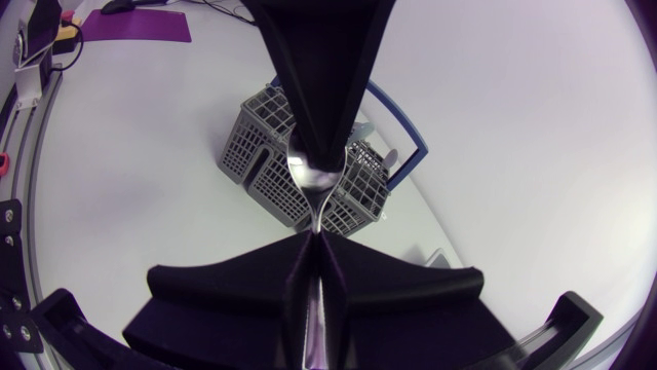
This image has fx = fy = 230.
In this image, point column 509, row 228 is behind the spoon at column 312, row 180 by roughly 39.3 cm.
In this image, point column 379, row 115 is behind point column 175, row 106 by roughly 43.1 cm.
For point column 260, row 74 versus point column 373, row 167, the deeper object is point column 260, row 74.
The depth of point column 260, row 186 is 31.7 cm.
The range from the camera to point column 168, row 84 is 35.8 cm.
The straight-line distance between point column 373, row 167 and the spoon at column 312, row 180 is 24.4 cm.
